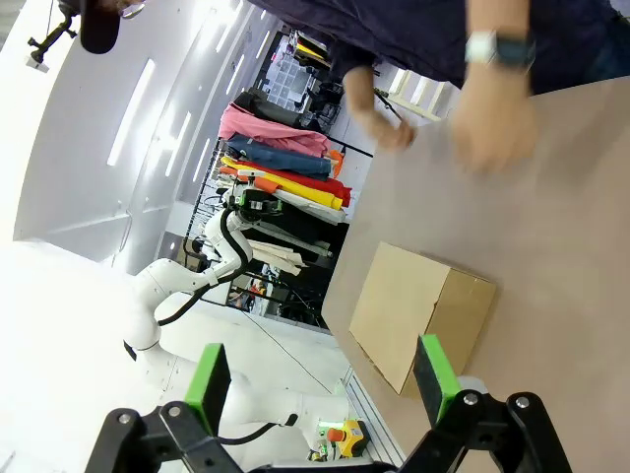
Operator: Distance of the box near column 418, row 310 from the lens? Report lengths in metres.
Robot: 0.46
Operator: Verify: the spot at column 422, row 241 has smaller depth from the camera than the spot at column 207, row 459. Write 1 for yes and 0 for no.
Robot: 0
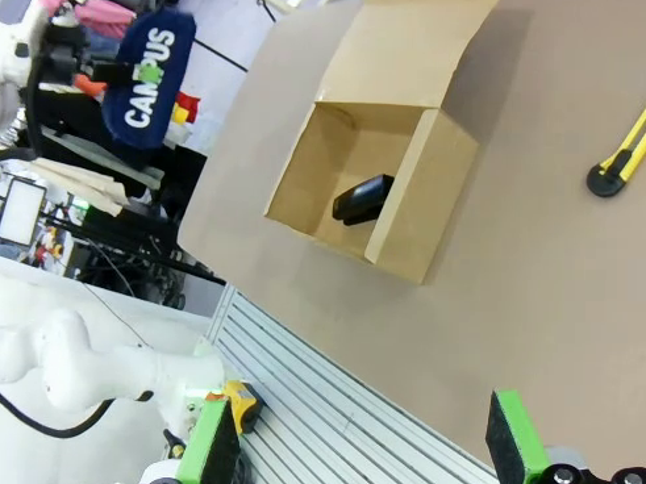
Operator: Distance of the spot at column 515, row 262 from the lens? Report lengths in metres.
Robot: 0.46
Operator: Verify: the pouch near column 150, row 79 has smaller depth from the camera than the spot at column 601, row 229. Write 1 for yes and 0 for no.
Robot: 0
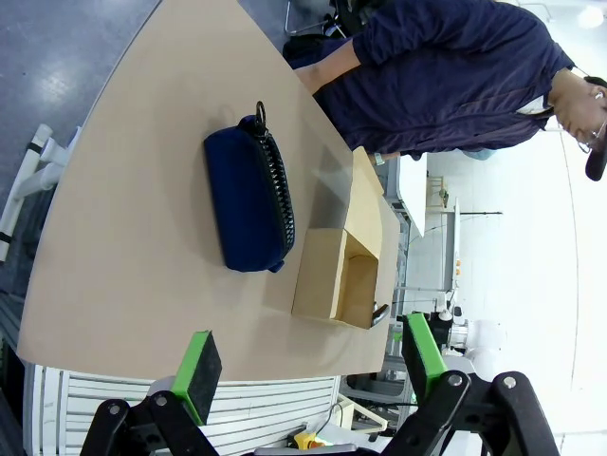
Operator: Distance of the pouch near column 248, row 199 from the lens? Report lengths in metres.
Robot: 0.46
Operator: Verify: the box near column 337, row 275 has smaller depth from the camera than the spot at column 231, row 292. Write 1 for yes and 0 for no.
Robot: 0
